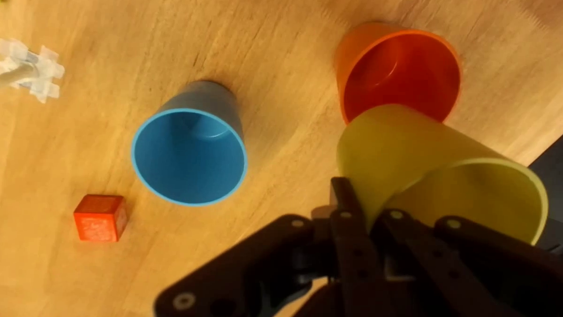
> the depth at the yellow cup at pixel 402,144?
Approx. 15.0 cm.
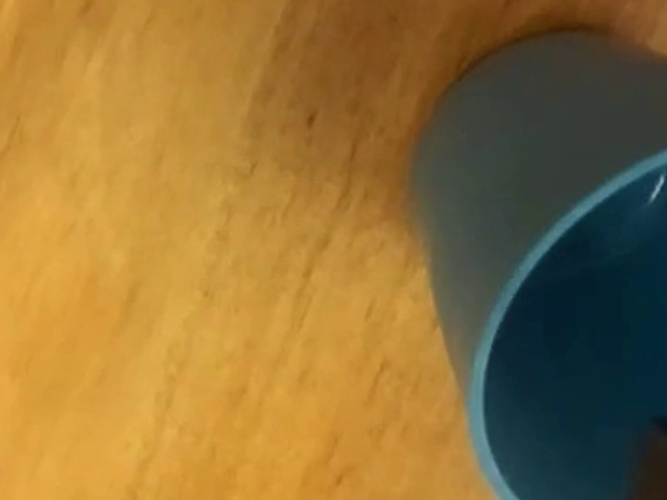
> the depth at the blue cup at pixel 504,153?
Approx. 21.1 cm.
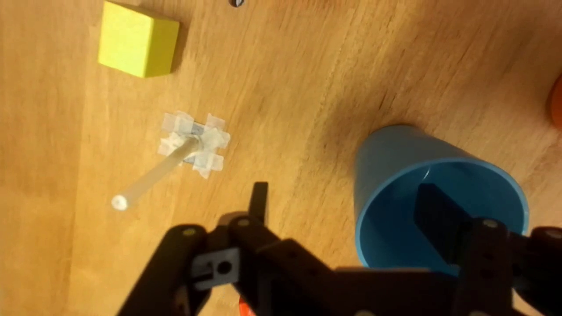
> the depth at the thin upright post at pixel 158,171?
Approx. 17.1 cm.
